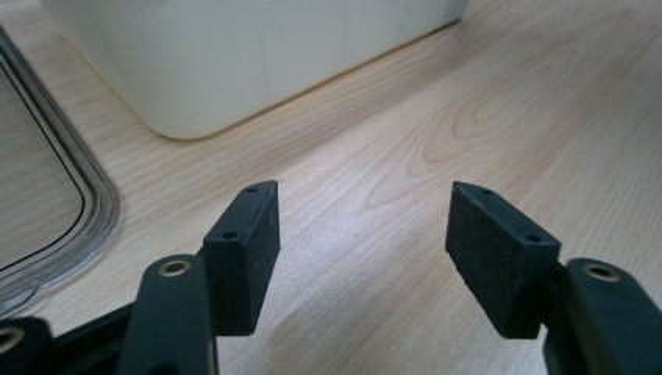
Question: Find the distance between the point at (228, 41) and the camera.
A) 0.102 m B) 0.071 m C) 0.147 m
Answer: C

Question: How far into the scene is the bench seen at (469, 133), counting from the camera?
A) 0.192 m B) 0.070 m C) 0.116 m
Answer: A

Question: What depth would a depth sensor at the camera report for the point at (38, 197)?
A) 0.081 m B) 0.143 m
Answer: B

